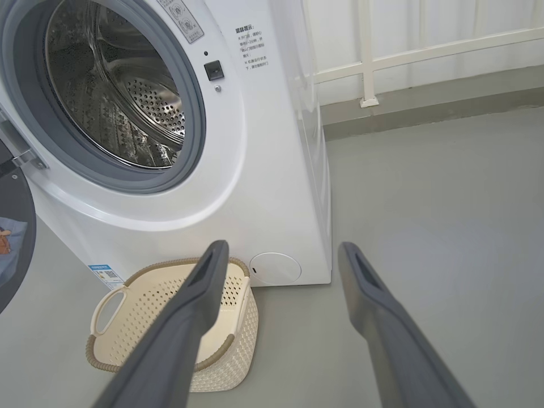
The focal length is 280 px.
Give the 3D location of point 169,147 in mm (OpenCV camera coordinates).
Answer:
(-231, -127, 624)

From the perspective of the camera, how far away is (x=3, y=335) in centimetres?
74.9

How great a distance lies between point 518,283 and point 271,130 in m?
0.499

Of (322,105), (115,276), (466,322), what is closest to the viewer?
(466,322)

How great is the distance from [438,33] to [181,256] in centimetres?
110.2

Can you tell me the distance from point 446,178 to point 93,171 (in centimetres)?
82.6

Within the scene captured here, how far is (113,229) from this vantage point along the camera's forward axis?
56.0 centimetres

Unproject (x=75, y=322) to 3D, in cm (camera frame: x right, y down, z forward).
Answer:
(-51.3, 30.8, 71.2)

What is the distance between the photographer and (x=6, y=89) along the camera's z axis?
1.383 feet

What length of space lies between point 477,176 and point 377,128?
41.5 centimetres

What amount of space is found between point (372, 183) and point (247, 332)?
0.551m

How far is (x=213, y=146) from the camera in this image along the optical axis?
43.2 centimetres

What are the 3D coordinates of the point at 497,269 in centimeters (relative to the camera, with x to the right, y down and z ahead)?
(41.5, 12.1, 50.0)

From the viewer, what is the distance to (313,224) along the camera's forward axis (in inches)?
18.46

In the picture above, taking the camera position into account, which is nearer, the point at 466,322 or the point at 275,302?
the point at 466,322

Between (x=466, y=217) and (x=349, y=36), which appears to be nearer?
(x=466, y=217)

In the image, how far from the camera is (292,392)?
44.3 cm

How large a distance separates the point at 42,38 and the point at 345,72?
2.952ft

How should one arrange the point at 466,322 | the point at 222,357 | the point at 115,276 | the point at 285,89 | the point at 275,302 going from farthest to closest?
the point at 115,276 > the point at 275,302 > the point at 466,322 > the point at 222,357 > the point at 285,89

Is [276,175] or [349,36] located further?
[349,36]

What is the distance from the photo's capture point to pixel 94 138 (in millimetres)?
544

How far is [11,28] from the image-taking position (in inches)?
14.15

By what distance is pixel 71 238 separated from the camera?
1.966 feet
